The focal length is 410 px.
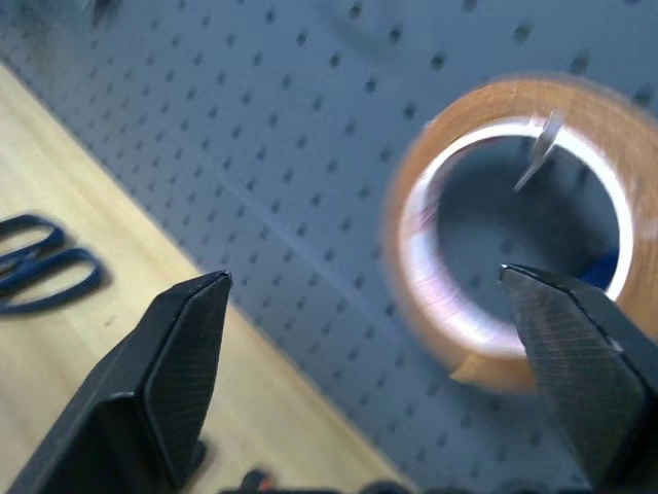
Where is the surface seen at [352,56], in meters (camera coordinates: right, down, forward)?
(0.012, -0.093, 0.194)

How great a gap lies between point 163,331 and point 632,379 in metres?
0.076

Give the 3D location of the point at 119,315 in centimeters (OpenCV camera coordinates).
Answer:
(-14.4, 4.7, 28.0)

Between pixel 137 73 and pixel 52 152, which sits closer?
pixel 137 73

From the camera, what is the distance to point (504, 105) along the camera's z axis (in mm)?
142

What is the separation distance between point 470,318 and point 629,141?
0.086 m

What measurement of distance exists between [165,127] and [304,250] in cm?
14.8

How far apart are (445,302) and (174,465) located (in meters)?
0.132

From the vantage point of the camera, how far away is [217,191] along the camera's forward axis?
288 millimetres

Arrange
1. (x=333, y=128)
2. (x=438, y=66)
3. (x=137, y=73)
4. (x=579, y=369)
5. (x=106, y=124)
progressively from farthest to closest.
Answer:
(x=106, y=124), (x=137, y=73), (x=333, y=128), (x=438, y=66), (x=579, y=369)

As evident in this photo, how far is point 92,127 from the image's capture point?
1.186 ft

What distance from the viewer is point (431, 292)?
17.4 centimetres

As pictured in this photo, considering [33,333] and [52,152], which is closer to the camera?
[33,333]

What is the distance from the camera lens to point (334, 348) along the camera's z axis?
27.1 cm

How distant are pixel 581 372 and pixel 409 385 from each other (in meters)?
0.178

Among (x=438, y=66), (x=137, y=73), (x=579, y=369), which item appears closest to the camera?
(x=579, y=369)

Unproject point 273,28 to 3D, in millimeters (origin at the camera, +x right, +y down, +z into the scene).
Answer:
(-28, -118, 215)

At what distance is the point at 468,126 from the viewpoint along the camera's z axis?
152 mm

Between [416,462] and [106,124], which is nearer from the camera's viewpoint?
[416,462]

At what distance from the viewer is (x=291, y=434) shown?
26.6 centimetres

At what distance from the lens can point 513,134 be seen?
0.458 feet

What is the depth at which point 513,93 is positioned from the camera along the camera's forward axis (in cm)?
14.0

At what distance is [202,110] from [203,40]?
0.043 m
